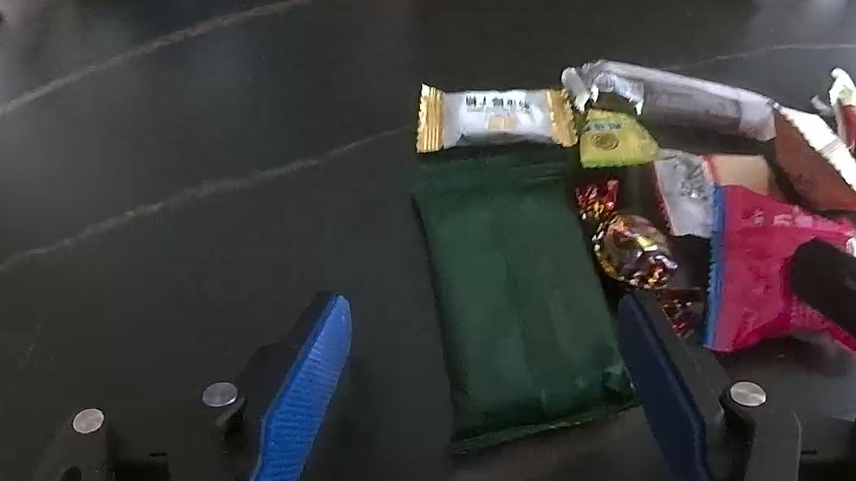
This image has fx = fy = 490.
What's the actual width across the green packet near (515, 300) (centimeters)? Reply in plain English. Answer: Around 4.7cm across.
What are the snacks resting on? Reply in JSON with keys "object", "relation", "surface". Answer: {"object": "snacks", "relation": "on", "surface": "dark surface with pale veins"}
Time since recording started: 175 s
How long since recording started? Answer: 175 seconds
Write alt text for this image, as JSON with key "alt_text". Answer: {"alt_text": "A gripper with blue-padded fingers reaching toward assorted wrapped snacks on a dark, veined surface."}
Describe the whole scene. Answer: Several wrapped snacks or candies lie together on a dark surface with light veins. A flat dark green packet sits near the middle, with smaller colourful wrappers above and to its right. Two dark gripper fingers with blue pads reach in from the bottom.
